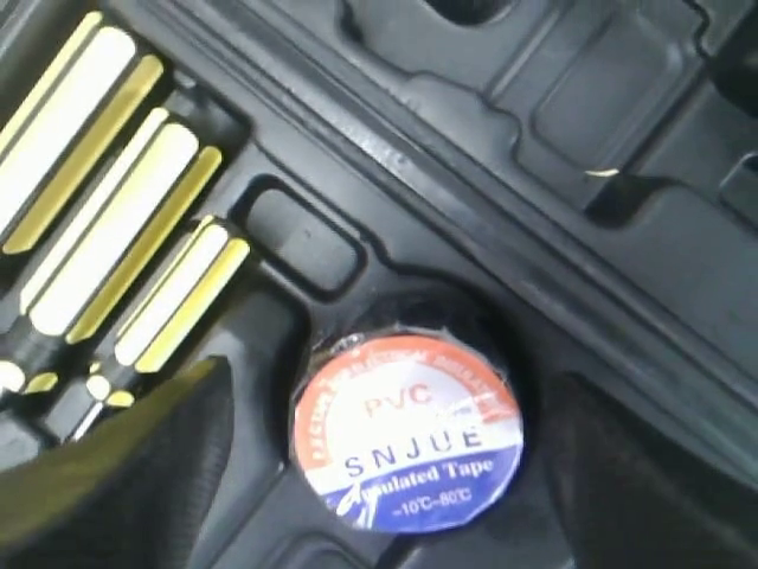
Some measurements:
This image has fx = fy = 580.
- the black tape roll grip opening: 50 mm.
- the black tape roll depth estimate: 128 mm.
